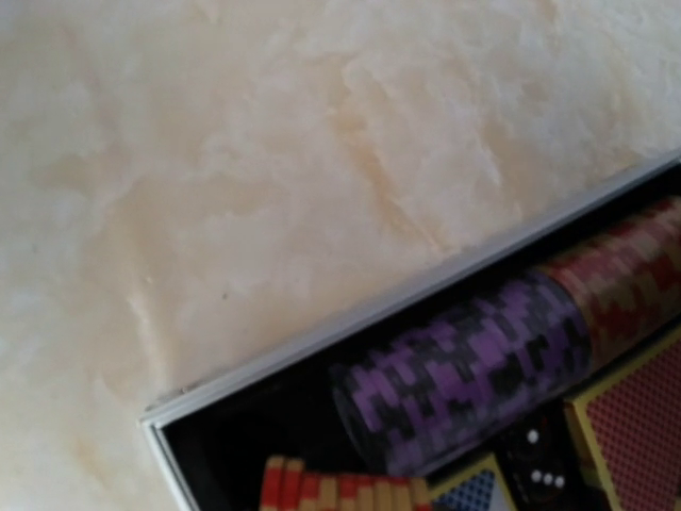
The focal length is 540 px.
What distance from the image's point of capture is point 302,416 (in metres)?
0.161

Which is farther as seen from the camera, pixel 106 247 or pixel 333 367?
pixel 106 247

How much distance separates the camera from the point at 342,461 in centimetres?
16.3

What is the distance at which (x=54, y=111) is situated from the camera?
166 millimetres

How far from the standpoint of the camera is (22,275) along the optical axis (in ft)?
0.515

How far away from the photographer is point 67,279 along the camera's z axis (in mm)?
160

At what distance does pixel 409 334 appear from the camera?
0.147 meters

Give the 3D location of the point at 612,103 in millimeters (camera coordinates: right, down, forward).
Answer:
(119, -65, 214)

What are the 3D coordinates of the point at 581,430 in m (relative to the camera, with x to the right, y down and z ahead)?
(0.081, 0.057, 0.164)

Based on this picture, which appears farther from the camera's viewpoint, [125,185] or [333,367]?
[125,185]

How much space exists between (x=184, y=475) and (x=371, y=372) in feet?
0.179

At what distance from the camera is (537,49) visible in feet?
0.685

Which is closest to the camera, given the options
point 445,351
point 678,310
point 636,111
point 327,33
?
point 445,351

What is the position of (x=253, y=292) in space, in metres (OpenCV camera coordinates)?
(-0.026, 0.012, 0.172)

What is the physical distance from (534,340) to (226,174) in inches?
4.26

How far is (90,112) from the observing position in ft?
0.552

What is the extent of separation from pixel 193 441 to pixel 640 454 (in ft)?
0.482

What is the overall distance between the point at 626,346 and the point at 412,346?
0.071 m

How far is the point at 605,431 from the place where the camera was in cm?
16.5

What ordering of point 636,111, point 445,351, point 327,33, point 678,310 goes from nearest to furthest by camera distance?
point 445,351, point 678,310, point 327,33, point 636,111

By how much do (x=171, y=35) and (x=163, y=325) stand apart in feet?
0.326

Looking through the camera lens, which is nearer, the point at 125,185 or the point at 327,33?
the point at 125,185

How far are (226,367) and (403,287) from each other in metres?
0.064
